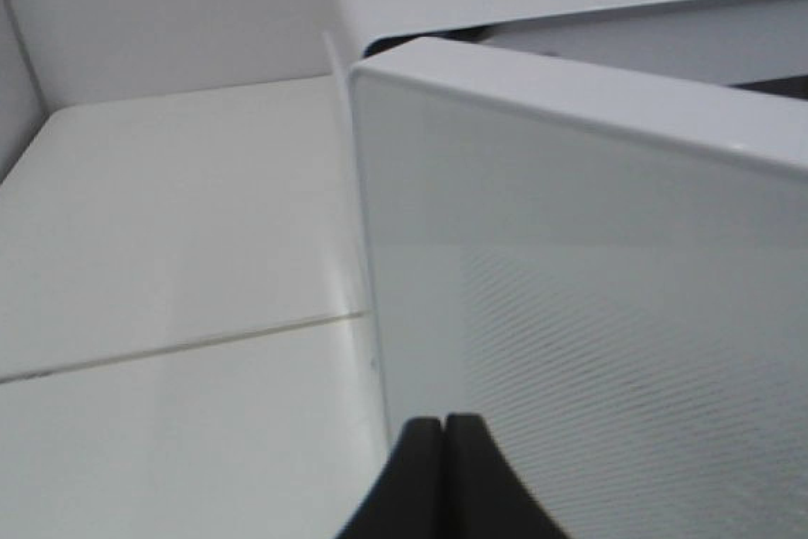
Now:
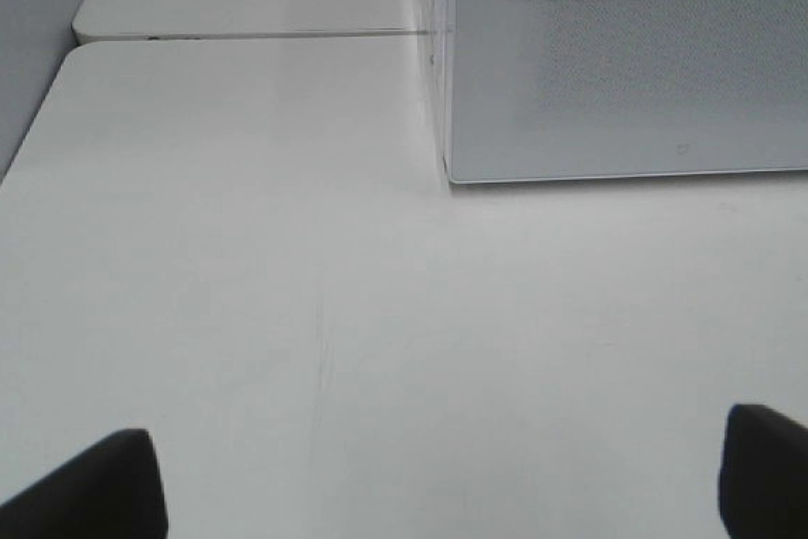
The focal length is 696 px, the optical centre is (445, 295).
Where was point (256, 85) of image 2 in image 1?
[125, 427]
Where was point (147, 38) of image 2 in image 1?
out of view
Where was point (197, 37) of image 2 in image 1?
[50, 362]
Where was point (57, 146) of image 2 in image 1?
out of view
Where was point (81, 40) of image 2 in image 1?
out of view
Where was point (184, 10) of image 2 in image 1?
[38, 324]
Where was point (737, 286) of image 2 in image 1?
out of view
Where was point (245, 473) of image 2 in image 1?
out of view
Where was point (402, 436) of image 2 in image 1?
out of view
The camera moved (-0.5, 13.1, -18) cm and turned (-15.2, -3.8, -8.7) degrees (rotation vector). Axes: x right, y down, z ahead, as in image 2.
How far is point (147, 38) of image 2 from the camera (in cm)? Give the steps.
Same point in image 1: out of view, so can't triangulate
Depth by eye ≈ 74.6 cm
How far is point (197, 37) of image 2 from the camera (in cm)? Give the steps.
Same point in image 1: (50, 362)
Lens distortion: small
With the camera's turn undone = (50, 362) rotated by (15.2, 3.8, 8.7) degrees = (110, 121)
Shift in x = 110 - 197 = -87 px
Pixels from centre = 110 - 445 = -335 px
Depth = (focal length × move right - pixels from centre × move ahead) / shift = (696 × (-0.5) - (-335) × (-18)) / (-87) = (-348 - 6030) / (-87) = -6378 / (-87) = 73.3 cm
